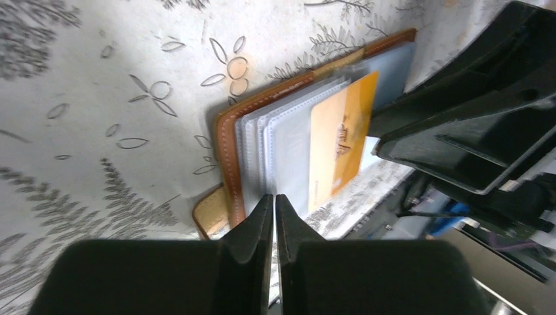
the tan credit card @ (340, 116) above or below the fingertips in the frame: Above.
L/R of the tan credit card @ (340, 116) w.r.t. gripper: Right.
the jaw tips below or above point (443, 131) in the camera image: Below.
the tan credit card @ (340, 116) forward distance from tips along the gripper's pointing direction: 38mm.
